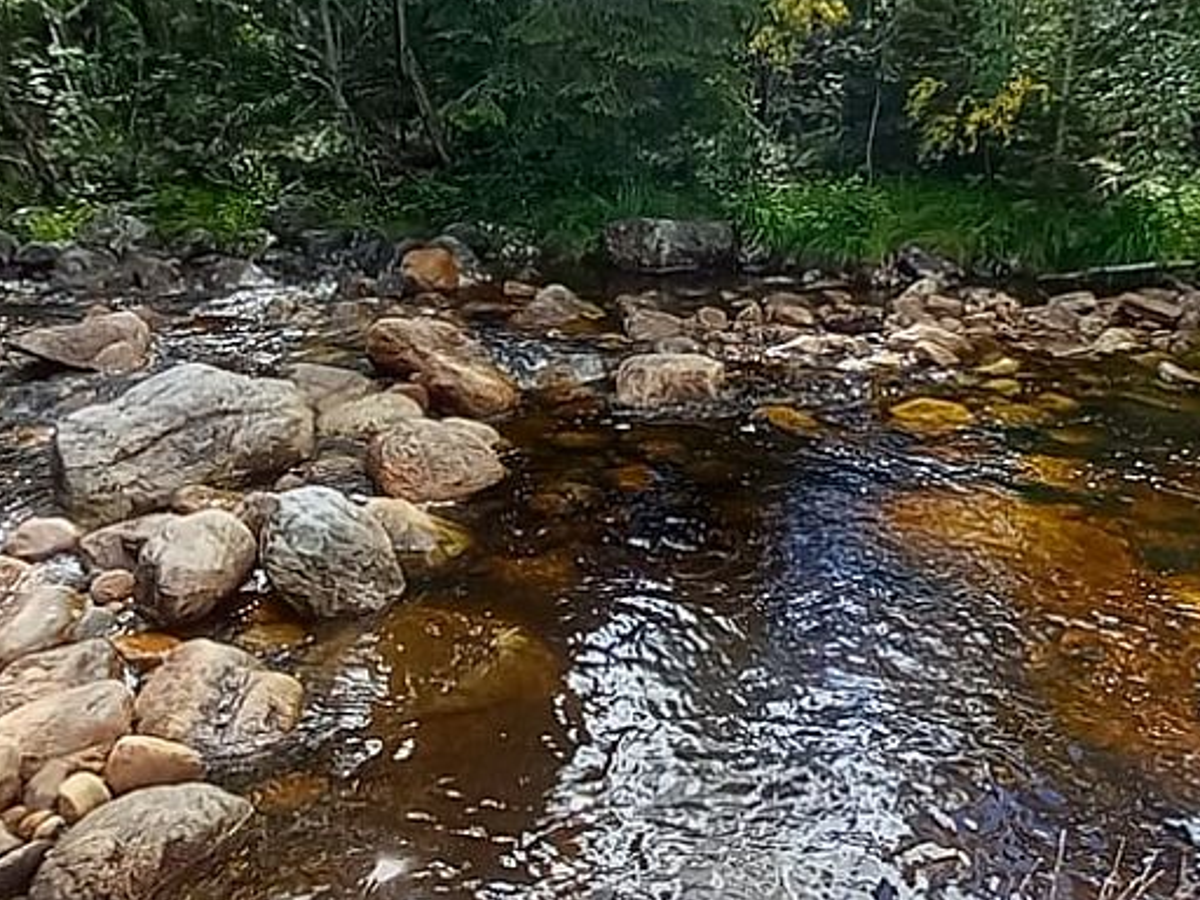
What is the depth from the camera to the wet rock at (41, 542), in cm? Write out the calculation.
Opposite edges: (1, 549), (77, 525)
Physical span across the line of sight ≈ 33.3 cm
Span in the image = √((77 − 1)² + (549 − 525)²) = 80 px
Focal length ≈ 1140 px
Distance from the camera = focal length × physical span ÷ span in the image = 1140 × 33.3 ÷ 80 = 474.5 cm
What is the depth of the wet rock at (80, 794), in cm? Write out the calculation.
Opposite edges: (56, 812), (105, 781)
Physical span across the line of sight ≈ 16.2 cm
Span in the image = √((105 − 56)² + (812 − 781)²) = 58 px
Distance from the camera = focal length × physical span ÷ span in the image = 1140 × 16.2 ÷ 58 = 318.4 cm
